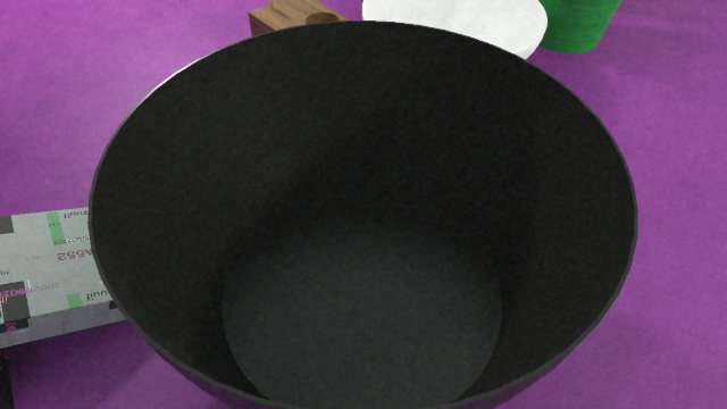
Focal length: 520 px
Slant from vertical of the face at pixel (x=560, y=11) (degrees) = 8
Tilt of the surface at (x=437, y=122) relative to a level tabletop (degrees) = 73
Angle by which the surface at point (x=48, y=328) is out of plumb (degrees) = 0
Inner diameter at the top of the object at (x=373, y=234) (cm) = 21.9
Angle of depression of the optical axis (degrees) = 48
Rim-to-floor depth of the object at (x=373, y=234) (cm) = 10.5
